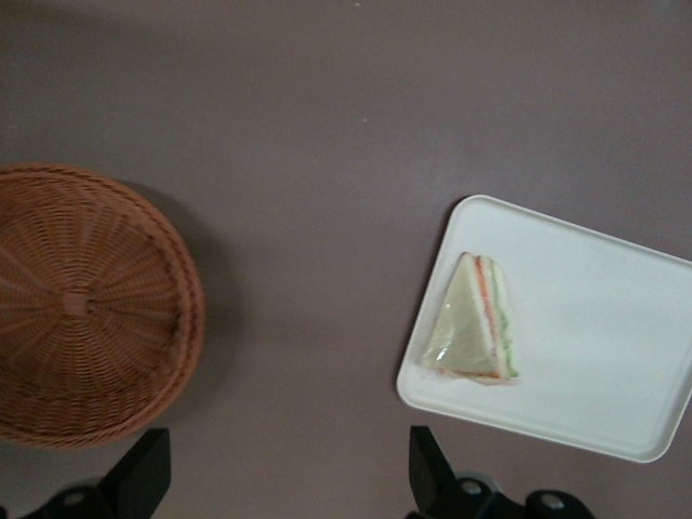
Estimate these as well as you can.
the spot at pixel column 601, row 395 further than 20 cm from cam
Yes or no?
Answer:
yes
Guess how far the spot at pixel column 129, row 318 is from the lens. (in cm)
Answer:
45.8 cm or so.
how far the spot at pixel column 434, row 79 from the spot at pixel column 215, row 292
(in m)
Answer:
0.345 m
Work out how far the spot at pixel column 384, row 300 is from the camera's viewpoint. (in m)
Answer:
Depth: 0.493 m.
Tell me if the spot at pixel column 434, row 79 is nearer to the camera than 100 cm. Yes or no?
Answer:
yes
